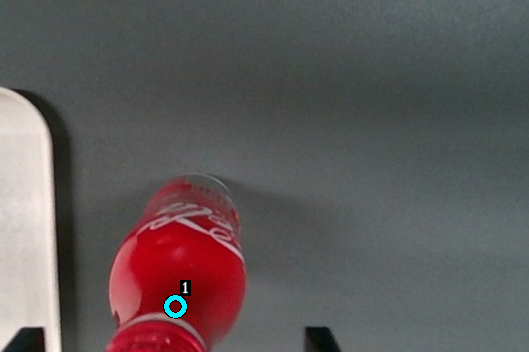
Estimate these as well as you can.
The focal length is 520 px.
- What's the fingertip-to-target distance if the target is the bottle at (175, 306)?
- about 2.4cm
